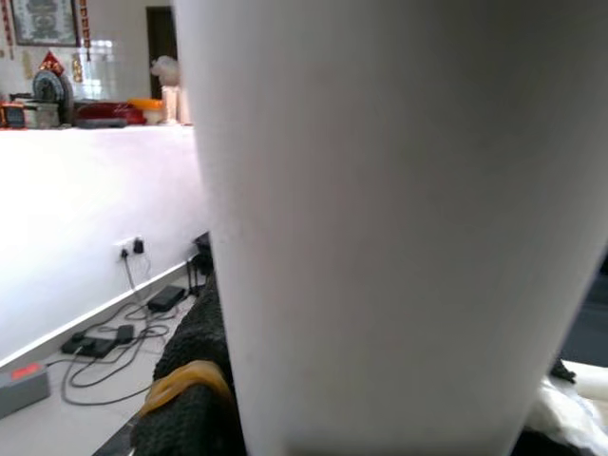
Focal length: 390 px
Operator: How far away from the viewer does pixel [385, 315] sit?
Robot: about 0.048m
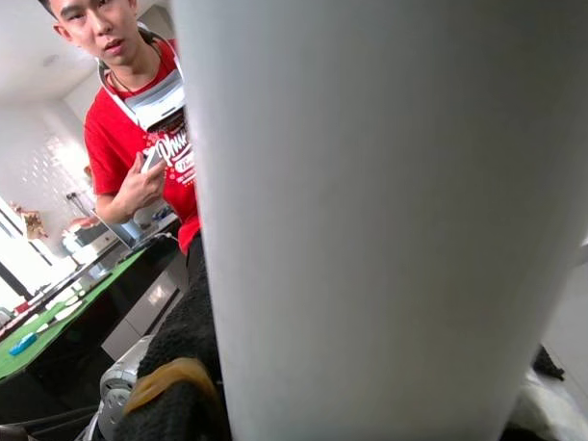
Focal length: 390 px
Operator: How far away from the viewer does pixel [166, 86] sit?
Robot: about 0.951m
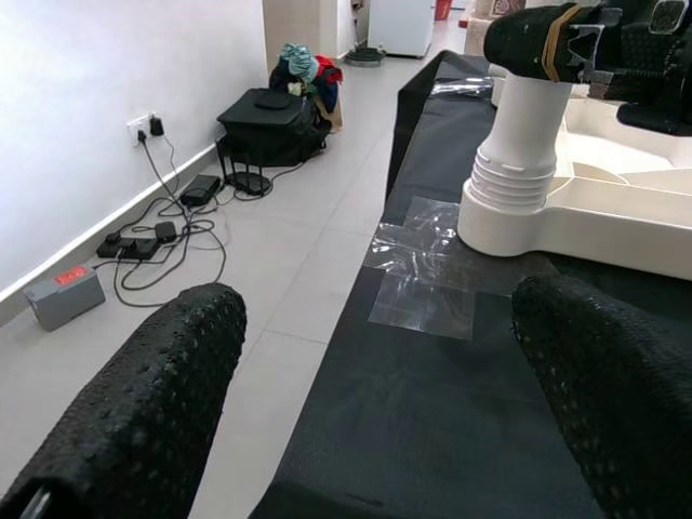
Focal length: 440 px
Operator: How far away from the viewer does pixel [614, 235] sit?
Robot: about 0.276m
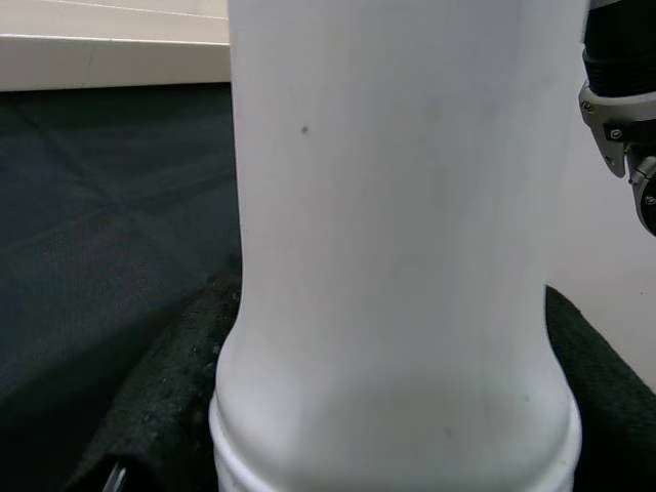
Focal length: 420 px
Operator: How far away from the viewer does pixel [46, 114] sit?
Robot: about 0.258m
